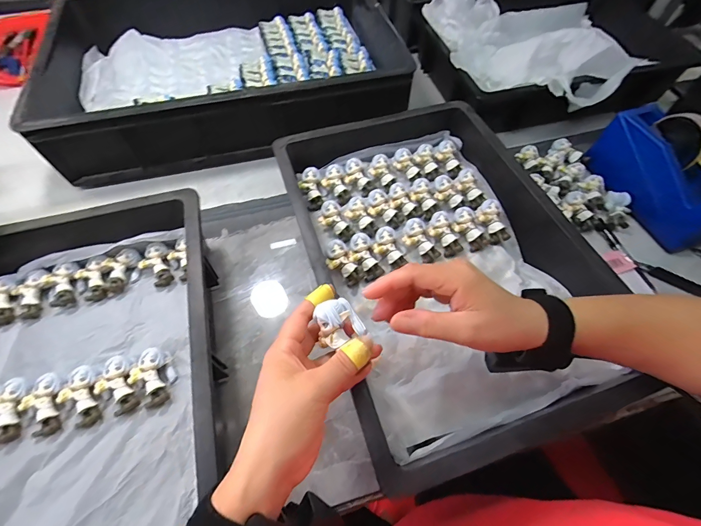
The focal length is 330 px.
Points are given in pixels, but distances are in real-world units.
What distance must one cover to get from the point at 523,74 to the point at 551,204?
1.091 feet

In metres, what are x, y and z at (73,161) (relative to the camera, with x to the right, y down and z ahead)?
(-0.415, -0.152, 0.499)

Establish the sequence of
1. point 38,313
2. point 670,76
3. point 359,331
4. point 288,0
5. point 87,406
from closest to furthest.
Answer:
point 359,331, point 87,406, point 38,313, point 670,76, point 288,0

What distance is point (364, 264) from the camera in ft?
1.404

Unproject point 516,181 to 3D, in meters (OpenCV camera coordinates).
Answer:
(0.219, -0.107, 0.436)

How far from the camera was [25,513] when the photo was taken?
1.042 ft

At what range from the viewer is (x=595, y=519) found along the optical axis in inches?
8.79

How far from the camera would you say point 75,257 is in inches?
16.84

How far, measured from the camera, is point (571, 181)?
50.2 centimetres

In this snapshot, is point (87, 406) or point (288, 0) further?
point (288, 0)

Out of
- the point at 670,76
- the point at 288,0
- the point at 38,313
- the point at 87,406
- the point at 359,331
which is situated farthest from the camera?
the point at 288,0

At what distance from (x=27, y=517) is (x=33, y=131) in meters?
0.456

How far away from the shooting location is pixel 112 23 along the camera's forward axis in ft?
2.119

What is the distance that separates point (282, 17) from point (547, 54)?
52.8cm

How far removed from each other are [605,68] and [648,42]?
12.7 cm

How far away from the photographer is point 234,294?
1.482 ft

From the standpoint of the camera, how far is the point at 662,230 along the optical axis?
1.441 feet

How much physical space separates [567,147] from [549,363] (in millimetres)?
405

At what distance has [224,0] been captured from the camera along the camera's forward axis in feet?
2.167

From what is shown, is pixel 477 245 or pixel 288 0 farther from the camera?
pixel 288 0

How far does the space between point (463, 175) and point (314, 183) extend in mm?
220

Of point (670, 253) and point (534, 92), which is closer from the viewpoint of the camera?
point (670, 253)

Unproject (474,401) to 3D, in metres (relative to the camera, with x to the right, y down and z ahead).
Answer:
(0.126, 0.140, 0.338)
